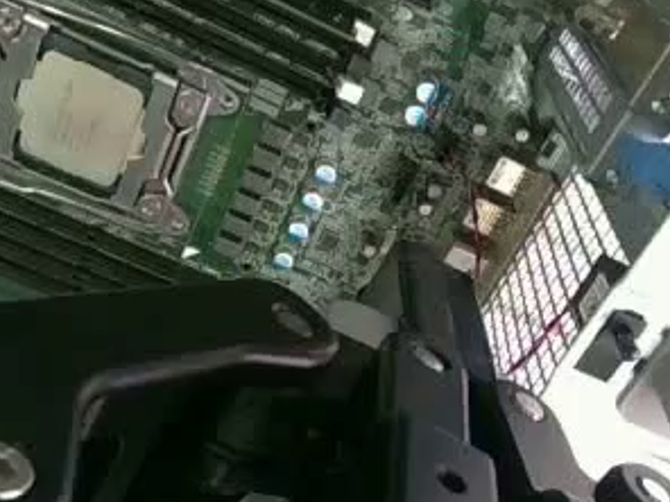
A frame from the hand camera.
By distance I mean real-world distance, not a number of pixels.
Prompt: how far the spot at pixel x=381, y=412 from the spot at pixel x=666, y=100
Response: 153 millimetres

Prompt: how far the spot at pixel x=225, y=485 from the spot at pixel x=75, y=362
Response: 29 millimetres

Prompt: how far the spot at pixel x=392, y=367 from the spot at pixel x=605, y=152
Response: 138 millimetres

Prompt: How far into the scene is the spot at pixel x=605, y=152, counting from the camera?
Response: 232 millimetres

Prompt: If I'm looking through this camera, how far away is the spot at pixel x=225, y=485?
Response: 110 millimetres

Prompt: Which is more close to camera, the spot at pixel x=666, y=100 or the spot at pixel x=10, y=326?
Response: the spot at pixel x=10, y=326

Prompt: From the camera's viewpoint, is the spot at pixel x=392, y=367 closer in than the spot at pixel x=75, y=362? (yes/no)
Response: no

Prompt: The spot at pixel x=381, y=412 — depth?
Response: 106 millimetres

